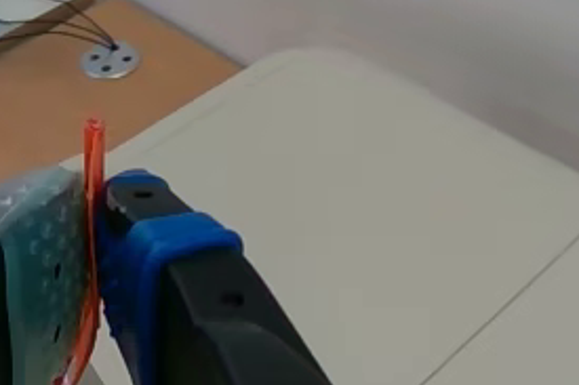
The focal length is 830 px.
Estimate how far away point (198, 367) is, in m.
0.087
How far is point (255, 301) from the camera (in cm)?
9.2
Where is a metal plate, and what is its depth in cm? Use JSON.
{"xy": [102, 62], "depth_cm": 104.7}
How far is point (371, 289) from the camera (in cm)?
49.4
